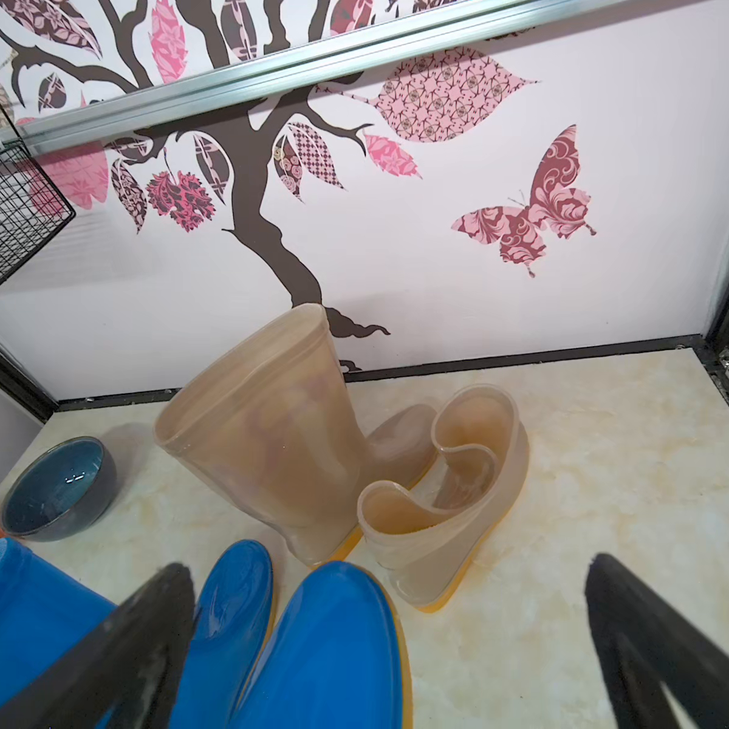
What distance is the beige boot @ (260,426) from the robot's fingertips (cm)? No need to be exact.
28

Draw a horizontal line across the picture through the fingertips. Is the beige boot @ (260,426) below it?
no

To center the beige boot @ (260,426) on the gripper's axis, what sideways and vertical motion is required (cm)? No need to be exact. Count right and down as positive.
(-11, 12)

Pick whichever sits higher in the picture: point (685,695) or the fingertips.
the fingertips

